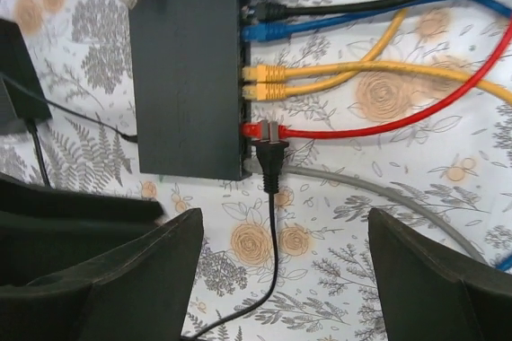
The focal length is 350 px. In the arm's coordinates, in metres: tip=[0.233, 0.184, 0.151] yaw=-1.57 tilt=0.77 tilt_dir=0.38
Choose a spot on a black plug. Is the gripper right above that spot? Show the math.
Black plug: at (270, 148)
Going straight down, the gripper lands at: (346, 169)
Gap right in the picture ≈ -0.051 m
Gap up in the picture ≈ 0.018 m
Picture right, in the arm's axes = (cos(yaw), sin(yaw)) = (cos(-1.57), sin(-1.57)) = (0.001, -1.000)
Picture up, in the arm's axes = (-sin(yaw), cos(yaw)) = (1.000, 0.001)
Move = gap right × picture right + gap up × picture up = -0.051 × (0.001, -1.000) + 0.018 × (1.000, 0.001) = (0.018, 0.051) m
Target = tip + move = (0.233, 0.184) + (0.018, 0.051) = (0.251, 0.235) m
Length of the move = √(0.018² + 0.051²) = 0.054 m
Lined up (within 0.02 m)? 0.054 ≥ 0.02, so no
